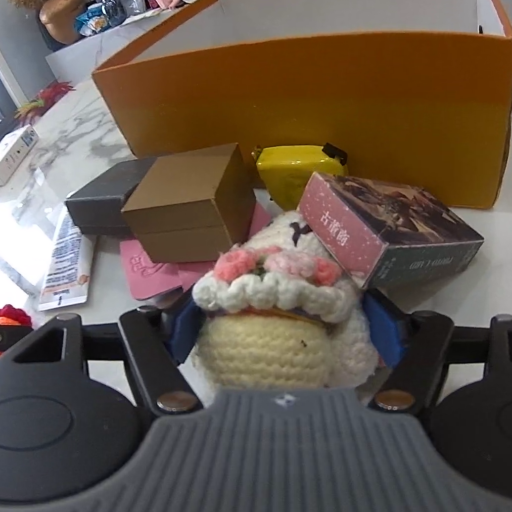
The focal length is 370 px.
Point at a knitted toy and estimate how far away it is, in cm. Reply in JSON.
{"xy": [286, 322], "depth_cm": 10.8}
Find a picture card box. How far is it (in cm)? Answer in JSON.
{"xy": [391, 235], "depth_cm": 12.5}
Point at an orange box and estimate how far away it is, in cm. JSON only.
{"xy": [391, 63], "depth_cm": 17.1}
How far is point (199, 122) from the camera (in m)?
0.251
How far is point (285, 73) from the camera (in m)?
0.197
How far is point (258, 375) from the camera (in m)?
0.101
